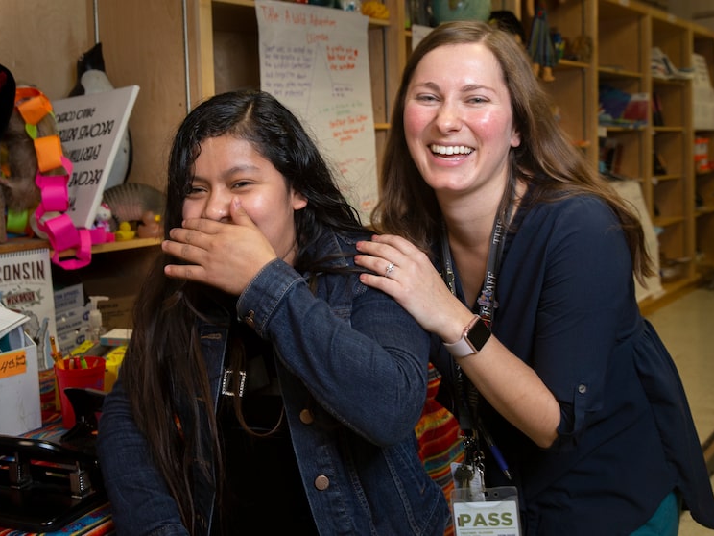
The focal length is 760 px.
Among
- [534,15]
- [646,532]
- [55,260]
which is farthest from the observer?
[534,15]

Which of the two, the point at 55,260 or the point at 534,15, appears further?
the point at 534,15

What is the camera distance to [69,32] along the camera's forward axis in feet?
7.82

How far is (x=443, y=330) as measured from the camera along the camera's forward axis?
1.21 m

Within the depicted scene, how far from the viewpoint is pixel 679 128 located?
621 centimetres

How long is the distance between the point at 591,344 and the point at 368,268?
0.41 m

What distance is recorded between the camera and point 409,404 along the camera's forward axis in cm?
105

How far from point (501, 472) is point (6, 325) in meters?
0.97

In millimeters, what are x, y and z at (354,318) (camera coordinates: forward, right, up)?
(1162, -4, -77)

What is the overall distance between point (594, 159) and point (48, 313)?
12.0ft

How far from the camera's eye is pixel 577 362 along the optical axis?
1.26 meters

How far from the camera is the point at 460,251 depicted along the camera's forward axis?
1528 millimetres

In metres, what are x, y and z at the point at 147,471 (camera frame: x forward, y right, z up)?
(1.17, -0.32, -0.31)

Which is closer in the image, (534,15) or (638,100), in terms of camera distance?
(534,15)

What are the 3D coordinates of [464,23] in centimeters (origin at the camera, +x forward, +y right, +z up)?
(146, 21, 47)

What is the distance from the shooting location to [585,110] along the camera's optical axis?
15.7 feet

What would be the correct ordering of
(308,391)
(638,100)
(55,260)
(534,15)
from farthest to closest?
1. (638,100)
2. (534,15)
3. (55,260)
4. (308,391)

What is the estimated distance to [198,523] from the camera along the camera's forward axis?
47.1 inches

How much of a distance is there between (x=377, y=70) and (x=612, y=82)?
3.28 m

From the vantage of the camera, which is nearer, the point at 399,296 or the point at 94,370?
the point at 399,296

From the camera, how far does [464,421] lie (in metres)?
1.48

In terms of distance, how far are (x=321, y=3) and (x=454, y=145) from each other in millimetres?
1592

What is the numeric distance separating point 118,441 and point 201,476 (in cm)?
14
